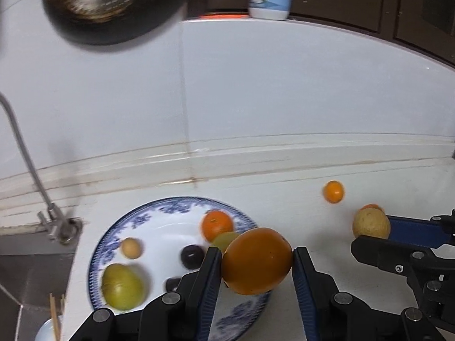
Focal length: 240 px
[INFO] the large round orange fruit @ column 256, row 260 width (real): 0.037 m.
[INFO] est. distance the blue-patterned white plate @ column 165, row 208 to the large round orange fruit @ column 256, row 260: 0.245 m.
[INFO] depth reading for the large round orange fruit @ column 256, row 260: 0.109 m.
